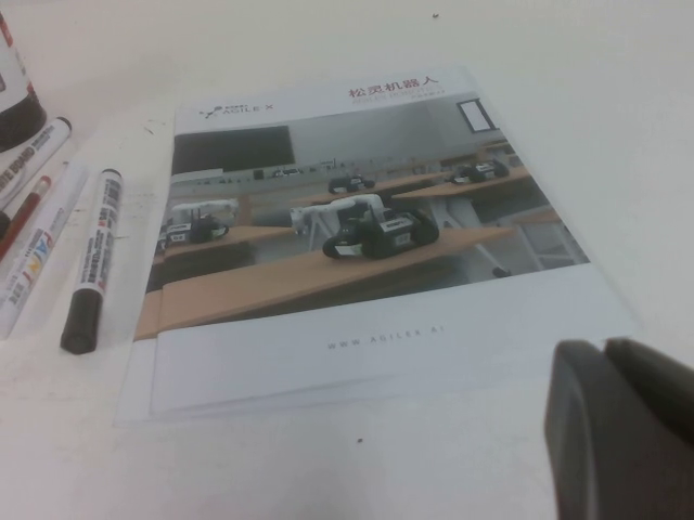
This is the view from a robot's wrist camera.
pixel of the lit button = no lit button in this image
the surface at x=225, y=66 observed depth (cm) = 56
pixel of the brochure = x=370, y=238
